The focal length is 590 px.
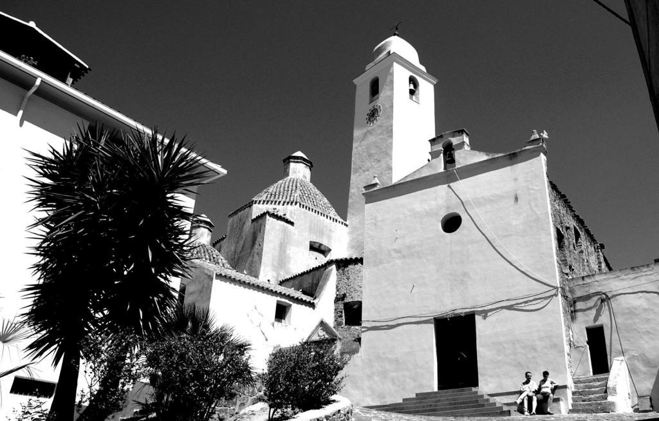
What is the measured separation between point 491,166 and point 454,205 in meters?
1.71

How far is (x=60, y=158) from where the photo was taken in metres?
12.1

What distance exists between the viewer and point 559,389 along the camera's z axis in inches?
595

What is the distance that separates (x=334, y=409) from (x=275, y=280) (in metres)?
18.3

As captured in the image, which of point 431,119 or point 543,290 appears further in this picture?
point 431,119

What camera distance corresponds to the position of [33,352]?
35.6ft

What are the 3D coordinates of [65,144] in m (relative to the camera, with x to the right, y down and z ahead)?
(-5.63, -1.40, 12.51)

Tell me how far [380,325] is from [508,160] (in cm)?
674

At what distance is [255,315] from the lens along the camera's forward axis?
71.9ft

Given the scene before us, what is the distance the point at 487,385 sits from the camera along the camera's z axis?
16516 millimetres

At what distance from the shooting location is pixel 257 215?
32.4m

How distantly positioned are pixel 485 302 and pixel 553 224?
3074mm

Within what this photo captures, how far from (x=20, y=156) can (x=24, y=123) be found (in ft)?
3.20

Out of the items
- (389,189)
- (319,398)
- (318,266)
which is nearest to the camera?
(319,398)

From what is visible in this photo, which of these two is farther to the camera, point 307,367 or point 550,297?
point 550,297

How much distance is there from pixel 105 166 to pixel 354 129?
21.3 m

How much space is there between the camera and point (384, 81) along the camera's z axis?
104ft

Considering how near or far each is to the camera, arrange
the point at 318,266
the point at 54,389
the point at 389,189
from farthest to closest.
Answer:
the point at 318,266 → the point at 389,189 → the point at 54,389

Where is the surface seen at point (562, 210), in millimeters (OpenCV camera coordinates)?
(7644, 0, 19297)

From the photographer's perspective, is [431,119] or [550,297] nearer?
[550,297]

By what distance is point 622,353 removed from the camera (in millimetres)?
15961

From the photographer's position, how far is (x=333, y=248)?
3312cm

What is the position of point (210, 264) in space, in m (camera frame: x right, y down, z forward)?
(-4.66, 2.12, 23.06)
